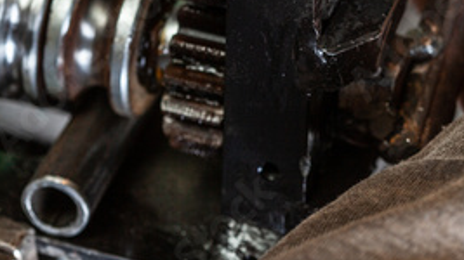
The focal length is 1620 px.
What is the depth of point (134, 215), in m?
0.395
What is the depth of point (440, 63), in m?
0.388
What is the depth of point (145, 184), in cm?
40.4
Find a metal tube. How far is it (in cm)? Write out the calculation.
Position in the image: (79, 169)
Opposite edges: (42, 231), (112, 111)
Size in pixels = sqrt((112 - 42)^2 + (231 - 111)^2) = 139 px
Actual size ≈ 3.3 cm
Depth = focal length * actual size / size in pixels = 1620 * 3.3 / 139 = 38.5 cm
